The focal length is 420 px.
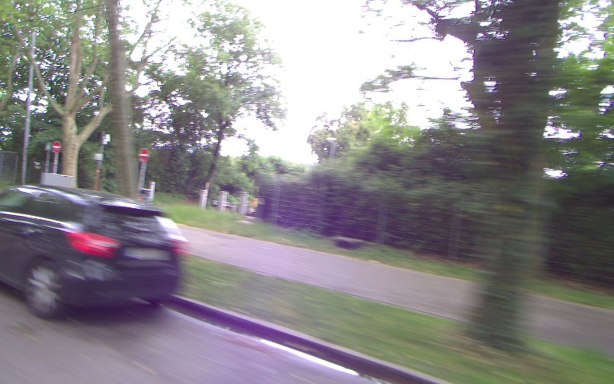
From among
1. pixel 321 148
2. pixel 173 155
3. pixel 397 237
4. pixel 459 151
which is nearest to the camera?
pixel 397 237

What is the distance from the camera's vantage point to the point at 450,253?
49.0ft

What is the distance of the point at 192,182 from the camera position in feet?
114

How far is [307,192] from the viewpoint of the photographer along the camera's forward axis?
17025 millimetres

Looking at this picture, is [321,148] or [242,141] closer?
[242,141]

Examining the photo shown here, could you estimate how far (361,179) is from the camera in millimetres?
17187

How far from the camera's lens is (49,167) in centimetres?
2338

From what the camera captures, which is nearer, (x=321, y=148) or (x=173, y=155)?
(x=173, y=155)

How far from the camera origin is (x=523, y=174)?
511cm

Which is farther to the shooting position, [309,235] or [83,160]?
[83,160]

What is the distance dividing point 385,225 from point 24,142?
78.8 feet

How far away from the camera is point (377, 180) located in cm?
1570

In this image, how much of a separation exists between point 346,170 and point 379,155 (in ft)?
5.32

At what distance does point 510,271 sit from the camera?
524 centimetres

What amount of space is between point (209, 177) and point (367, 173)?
16.0 metres

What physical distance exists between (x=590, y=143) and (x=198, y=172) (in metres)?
24.9

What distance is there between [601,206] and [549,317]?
6.80 metres

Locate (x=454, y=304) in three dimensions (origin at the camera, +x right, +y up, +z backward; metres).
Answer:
(2.76, -2.05, -8.00)

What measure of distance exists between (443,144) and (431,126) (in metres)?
1.07

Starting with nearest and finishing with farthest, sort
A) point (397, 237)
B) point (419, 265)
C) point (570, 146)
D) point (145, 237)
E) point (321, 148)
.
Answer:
point (145, 237), point (419, 265), point (570, 146), point (397, 237), point (321, 148)

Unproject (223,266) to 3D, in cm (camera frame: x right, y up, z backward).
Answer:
(-179, -153, -874)

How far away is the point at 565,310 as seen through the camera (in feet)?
28.8

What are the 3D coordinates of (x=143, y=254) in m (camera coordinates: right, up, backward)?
(-1.94, -0.71, -4.82)
